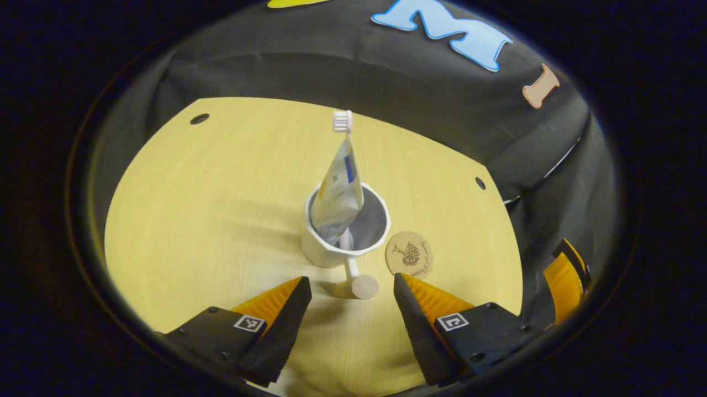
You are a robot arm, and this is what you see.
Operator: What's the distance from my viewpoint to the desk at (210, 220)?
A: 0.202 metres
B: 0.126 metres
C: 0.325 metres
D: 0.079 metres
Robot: A
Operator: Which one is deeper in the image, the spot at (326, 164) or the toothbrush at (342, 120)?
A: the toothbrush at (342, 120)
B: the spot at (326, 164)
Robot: B
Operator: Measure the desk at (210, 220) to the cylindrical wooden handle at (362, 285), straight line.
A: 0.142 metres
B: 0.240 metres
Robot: B
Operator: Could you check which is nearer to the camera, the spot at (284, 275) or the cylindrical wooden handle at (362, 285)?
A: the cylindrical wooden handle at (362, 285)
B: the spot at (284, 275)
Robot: A
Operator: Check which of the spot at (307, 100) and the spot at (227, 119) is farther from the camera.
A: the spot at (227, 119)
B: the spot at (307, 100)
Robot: B
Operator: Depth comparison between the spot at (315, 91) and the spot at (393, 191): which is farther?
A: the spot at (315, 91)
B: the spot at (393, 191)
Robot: A
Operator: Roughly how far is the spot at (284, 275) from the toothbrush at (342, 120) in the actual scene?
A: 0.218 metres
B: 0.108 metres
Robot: A
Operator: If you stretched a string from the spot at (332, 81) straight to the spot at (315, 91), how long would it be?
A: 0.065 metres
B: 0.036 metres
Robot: A
